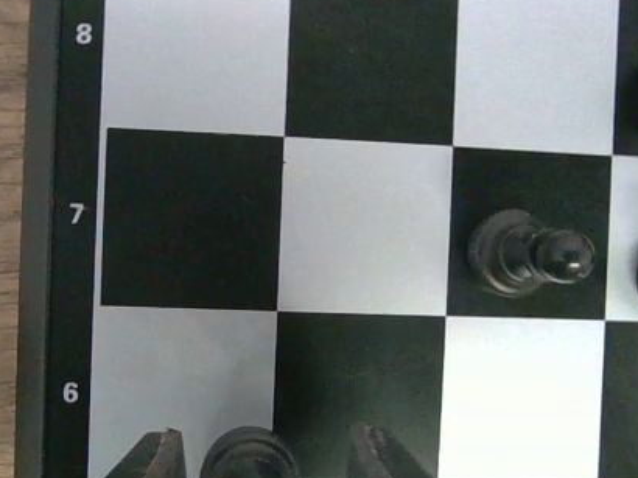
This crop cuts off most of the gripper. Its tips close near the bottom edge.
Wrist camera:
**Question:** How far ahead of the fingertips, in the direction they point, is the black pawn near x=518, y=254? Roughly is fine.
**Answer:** 21 mm

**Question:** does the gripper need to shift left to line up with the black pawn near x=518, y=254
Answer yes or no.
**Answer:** No

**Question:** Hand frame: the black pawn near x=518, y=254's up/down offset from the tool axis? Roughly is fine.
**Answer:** Up: 26 mm

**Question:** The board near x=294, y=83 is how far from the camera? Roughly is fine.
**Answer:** 111 mm

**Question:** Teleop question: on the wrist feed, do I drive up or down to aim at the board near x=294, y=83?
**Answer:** Up

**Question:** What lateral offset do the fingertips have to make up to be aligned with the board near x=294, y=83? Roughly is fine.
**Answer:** Right: 5 mm

